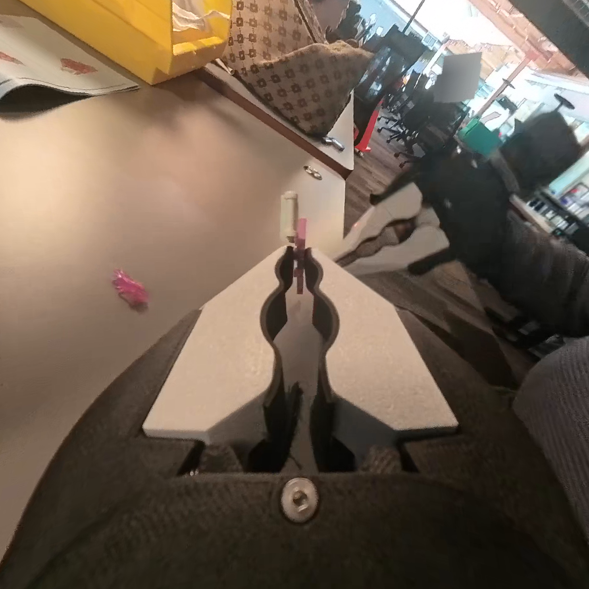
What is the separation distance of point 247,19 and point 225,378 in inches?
26.96

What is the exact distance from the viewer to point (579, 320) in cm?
36.8

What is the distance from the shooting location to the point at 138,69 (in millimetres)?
389

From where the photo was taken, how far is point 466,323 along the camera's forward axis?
6.980 feet

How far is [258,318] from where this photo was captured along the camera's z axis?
93 mm

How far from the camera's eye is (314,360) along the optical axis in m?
0.246

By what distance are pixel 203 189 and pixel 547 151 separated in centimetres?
27.5

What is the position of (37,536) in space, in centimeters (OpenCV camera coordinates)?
(-3.9, 3.7, 5.2)

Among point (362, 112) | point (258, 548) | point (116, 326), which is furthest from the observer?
point (362, 112)

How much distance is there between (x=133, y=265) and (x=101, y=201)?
0.064m

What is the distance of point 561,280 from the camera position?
0.363 meters

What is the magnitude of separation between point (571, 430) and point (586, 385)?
38mm

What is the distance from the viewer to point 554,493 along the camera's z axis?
0.180ft

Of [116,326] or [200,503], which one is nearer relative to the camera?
[200,503]

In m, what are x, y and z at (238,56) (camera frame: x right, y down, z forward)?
(-0.099, -0.429, 0.559)

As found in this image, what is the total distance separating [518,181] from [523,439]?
0.752 feet

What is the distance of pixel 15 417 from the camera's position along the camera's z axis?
138 mm

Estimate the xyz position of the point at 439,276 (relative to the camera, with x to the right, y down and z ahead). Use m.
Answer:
(1.128, -0.152, 2.437)

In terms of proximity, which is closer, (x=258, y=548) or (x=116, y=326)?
(x=258, y=548)

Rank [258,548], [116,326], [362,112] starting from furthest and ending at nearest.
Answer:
[362,112] > [116,326] > [258,548]

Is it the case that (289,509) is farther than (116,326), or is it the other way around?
(116,326)

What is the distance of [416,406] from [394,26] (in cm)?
259.9

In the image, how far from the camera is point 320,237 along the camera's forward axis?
381mm
